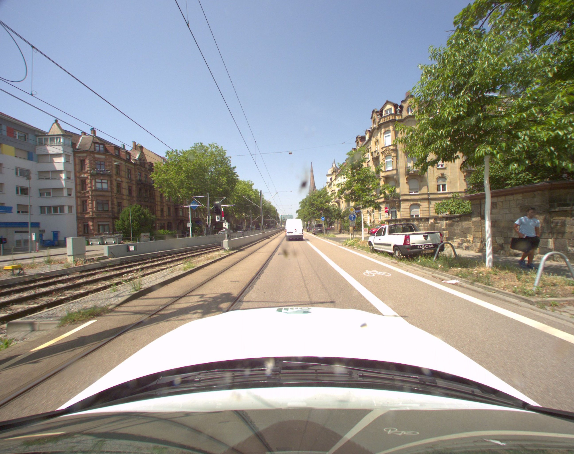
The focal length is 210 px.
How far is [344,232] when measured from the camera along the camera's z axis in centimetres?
3538

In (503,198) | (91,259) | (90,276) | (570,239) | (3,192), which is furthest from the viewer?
(3,192)

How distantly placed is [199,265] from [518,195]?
41.0 ft

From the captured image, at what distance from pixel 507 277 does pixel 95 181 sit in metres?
50.0

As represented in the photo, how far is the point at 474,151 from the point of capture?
16.1 ft

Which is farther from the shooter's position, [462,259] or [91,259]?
[91,259]

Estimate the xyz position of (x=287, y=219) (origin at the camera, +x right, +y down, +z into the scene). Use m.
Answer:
(-0.42, -0.64, 23.78)

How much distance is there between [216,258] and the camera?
1043 cm

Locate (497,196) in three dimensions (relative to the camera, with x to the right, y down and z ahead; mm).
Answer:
(8523, -1187, 8884)

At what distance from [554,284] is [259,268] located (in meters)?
7.74

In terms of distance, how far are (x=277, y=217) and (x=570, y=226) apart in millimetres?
60887

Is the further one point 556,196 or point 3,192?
point 3,192

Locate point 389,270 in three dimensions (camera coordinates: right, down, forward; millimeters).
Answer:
(3325, 1500, 7253)

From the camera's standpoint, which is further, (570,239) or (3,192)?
(3,192)

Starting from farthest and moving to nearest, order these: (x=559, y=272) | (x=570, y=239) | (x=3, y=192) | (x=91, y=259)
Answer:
1. (x=3, y=192)
2. (x=91, y=259)
3. (x=570, y=239)
4. (x=559, y=272)

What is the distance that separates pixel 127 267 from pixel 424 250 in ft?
48.4

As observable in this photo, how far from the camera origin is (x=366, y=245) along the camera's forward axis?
1454 centimetres

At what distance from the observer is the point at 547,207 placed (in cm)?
714

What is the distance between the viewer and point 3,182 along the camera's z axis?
30.8 m

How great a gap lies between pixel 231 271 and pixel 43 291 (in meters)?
6.05

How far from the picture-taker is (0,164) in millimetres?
30698

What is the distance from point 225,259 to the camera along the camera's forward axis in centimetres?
1085

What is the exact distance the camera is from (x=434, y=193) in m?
31.2
